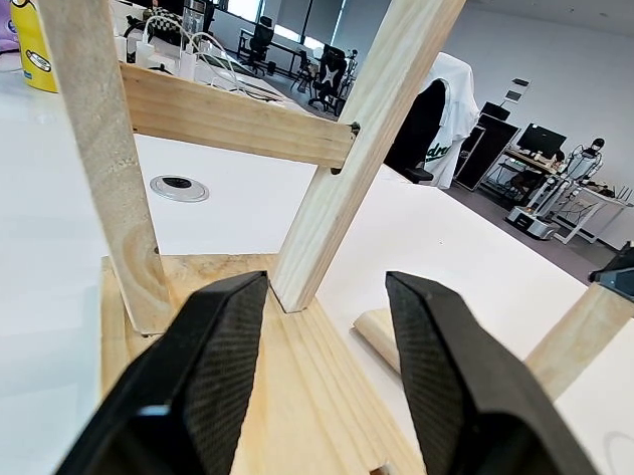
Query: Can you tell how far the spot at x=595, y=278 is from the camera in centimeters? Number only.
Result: 17.6
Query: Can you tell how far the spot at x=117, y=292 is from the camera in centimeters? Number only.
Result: 17.5
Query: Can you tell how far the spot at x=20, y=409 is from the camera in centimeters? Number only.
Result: 13.3
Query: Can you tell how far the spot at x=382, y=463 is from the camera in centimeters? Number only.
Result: 14.1
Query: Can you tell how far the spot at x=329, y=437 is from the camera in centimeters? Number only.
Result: 14.4
